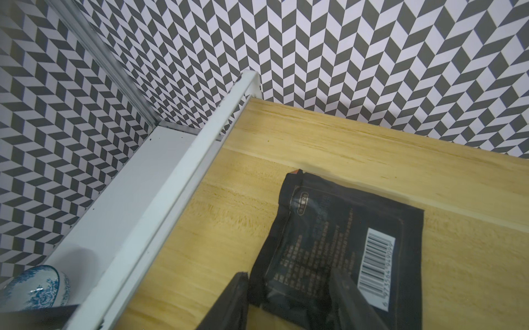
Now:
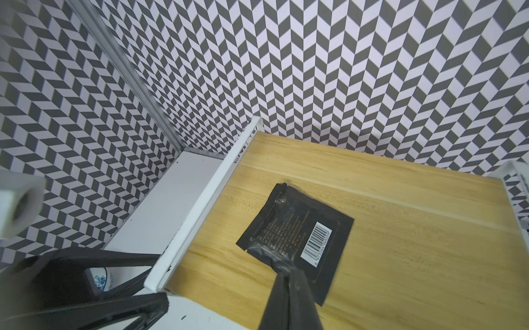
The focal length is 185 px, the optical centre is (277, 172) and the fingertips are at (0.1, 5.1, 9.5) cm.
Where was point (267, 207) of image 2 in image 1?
[280, 219]
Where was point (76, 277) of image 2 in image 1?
out of view
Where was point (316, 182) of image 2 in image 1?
[349, 181]
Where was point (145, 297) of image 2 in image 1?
out of view
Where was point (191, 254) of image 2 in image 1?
[134, 317]
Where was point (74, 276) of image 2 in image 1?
out of view
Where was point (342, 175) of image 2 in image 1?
[389, 171]
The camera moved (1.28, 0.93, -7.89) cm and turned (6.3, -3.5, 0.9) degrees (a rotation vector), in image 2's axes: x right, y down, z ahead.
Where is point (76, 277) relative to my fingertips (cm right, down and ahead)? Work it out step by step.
Same point in image 1: out of view, so can't triangulate
Depth by eye ≈ 15.7 cm
Right of the camera ≈ -17.2 cm
Down from the camera ≈ 8.3 cm
From the fingertips = (right, down, depth) - fingertips = (-17.2, 8.3, 15.7) - (0.1, 5.1, 9.5) = (-17.3, 3.2, 6.2) cm
Is that point where the fingertips would close? no
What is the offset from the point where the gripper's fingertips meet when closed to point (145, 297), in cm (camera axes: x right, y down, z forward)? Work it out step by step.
Same point in image 1: out of view, so can't triangulate
Depth by eye ≈ 13.7 cm
Right of the camera ≈ -9.9 cm
Down from the camera ≈ 8.7 cm
From the fingertips = (right, down, depth) - fingertips = (-9.9, 8.7, 13.7) - (0.1, 5.1, 9.5) = (-10.0, 3.6, 4.2) cm
Is that point where the fingertips would close? no
